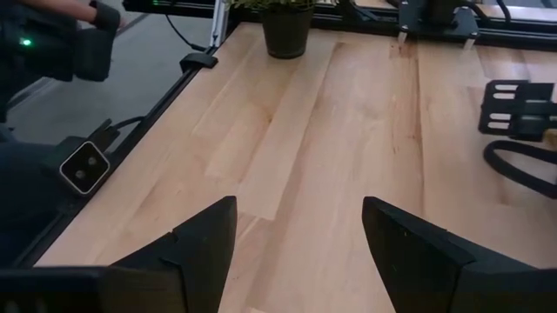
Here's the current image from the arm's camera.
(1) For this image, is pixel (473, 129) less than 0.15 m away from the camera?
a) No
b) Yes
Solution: a
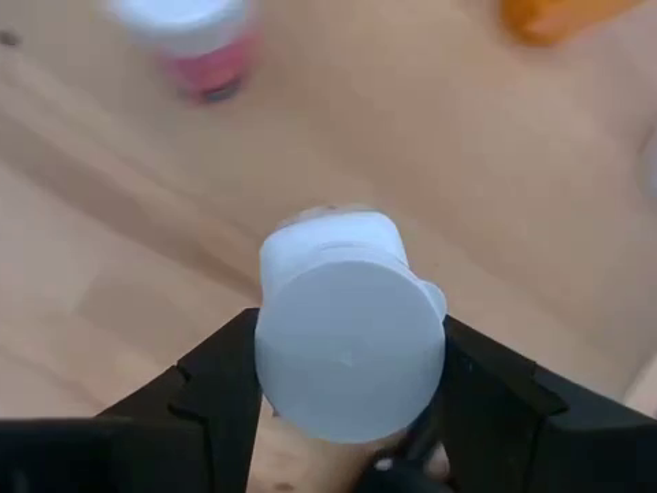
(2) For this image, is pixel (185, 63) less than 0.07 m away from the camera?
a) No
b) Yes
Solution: a
